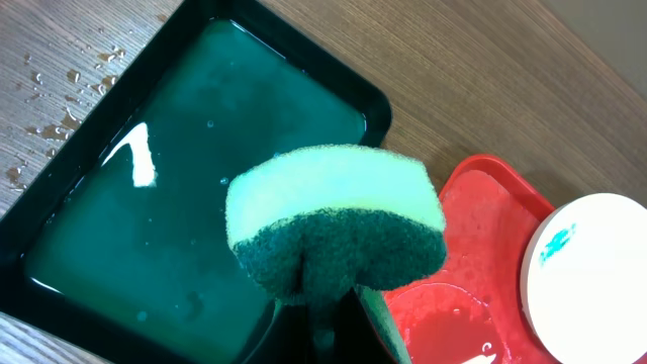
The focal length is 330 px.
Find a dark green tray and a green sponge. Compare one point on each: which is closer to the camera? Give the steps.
Dark green tray: pixel (124, 278), depth ≈ 24.6 cm
Green sponge: pixel (336, 220), depth ≈ 7.3 cm
Comparison: 7.3 < 24.6
Closer: green sponge
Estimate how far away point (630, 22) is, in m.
0.38
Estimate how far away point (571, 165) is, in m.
0.39
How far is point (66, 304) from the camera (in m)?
0.23
